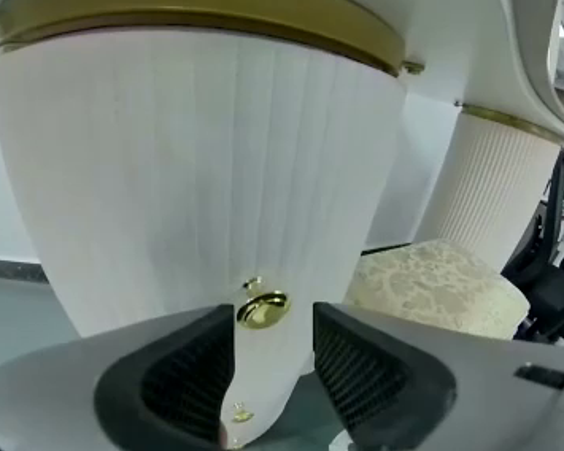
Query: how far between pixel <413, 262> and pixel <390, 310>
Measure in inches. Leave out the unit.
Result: 5.5
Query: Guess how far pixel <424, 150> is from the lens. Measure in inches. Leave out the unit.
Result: 23.3
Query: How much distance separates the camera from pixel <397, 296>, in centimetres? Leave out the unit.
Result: 35.9
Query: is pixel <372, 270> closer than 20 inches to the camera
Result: yes
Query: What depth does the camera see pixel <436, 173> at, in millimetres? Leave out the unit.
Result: 646
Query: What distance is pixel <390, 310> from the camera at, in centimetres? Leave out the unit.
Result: 33.8
